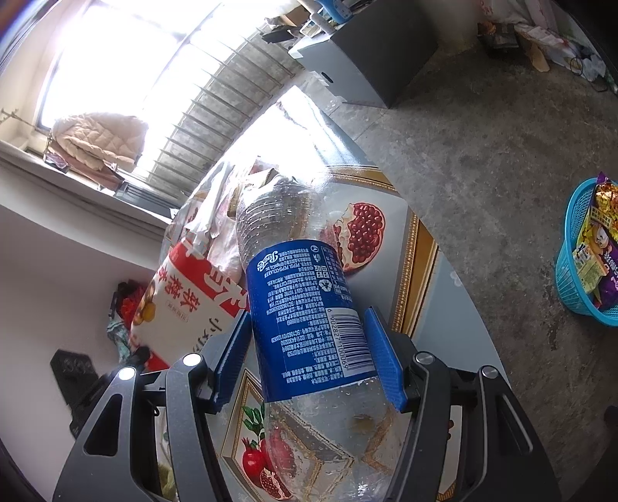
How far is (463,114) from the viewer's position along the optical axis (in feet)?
1.928

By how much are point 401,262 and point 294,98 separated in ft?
1.138

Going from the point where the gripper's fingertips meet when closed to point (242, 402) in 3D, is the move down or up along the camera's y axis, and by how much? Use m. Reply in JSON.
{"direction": "down", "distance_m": 0.114}

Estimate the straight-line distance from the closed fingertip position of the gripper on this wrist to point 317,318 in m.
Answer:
0.027

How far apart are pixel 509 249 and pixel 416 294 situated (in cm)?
52.5

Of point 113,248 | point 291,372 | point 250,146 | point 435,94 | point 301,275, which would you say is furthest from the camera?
point 113,248

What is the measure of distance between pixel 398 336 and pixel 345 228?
112 mm

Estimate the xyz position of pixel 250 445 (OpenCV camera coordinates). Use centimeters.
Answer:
(-5.6, 18.9, 17.5)

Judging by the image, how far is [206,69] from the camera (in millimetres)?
1487

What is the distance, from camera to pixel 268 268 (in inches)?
4.82

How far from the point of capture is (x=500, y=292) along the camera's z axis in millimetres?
420

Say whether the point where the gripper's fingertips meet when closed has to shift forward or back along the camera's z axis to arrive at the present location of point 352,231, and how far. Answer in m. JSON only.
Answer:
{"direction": "forward", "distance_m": 0.053}

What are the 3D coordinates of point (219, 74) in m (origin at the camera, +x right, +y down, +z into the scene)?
(-0.784, -1.617, 1.569)

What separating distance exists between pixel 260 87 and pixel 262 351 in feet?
7.770

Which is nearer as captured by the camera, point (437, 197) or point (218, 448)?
point (218, 448)

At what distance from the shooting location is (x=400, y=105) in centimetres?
79.7

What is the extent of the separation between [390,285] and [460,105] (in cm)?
88.4

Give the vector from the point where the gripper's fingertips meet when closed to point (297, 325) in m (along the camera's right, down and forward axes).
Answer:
(-0.005, -0.005, -0.026)

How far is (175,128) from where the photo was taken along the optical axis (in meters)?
1.807

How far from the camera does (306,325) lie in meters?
0.102

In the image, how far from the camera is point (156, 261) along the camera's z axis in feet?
4.046

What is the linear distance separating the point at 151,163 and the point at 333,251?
8.625 ft

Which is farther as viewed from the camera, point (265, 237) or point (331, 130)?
point (331, 130)

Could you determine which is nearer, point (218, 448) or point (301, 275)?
point (301, 275)

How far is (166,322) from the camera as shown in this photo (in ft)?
0.739

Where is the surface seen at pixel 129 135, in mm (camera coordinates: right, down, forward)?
(-1444, -974, 1355)

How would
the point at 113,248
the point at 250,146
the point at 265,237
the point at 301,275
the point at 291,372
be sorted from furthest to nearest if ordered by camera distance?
the point at 113,248 → the point at 250,146 → the point at 265,237 → the point at 301,275 → the point at 291,372
